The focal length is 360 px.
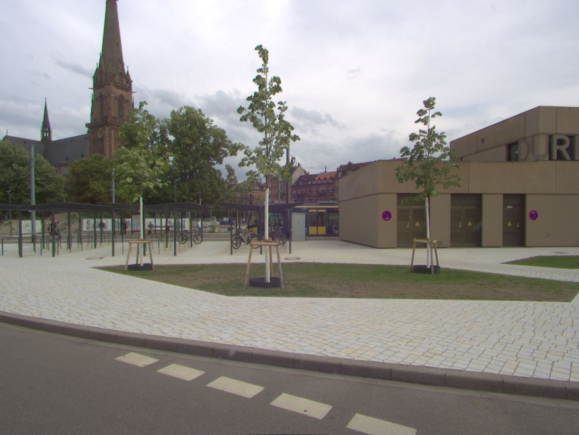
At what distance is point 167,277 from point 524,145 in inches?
825

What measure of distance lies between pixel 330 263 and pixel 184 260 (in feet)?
21.3

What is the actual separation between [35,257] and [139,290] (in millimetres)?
11457

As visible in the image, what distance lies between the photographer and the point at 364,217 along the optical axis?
843 inches

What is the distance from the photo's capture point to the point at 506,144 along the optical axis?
2257 cm

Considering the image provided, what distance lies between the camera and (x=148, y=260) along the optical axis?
1580 cm

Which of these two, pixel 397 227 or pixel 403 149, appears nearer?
pixel 403 149

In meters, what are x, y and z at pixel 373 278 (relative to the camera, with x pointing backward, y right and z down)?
(-11.33, 2.67, 1.86)

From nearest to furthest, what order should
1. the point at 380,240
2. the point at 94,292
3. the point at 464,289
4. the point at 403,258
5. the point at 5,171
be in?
the point at 94,292, the point at 464,289, the point at 403,258, the point at 380,240, the point at 5,171

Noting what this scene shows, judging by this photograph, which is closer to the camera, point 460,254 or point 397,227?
point 460,254

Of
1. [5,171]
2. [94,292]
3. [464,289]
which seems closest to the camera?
[94,292]

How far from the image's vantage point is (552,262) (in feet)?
48.1

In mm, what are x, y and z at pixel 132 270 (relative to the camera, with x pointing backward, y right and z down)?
(-12534, -5611, 1808)

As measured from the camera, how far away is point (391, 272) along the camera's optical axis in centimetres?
1262

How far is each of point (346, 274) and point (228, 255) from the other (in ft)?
23.9

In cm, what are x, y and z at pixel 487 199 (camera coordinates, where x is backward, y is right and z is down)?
(-1951, 1075, -91)

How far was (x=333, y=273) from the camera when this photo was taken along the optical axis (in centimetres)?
1275

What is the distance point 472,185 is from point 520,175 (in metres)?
2.80

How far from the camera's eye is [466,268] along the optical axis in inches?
509

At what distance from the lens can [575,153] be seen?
20080 millimetres

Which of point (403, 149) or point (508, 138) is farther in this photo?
point (508, 138)

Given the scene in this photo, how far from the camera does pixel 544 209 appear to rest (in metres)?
19.8

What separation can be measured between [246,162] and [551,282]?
29.3 ft
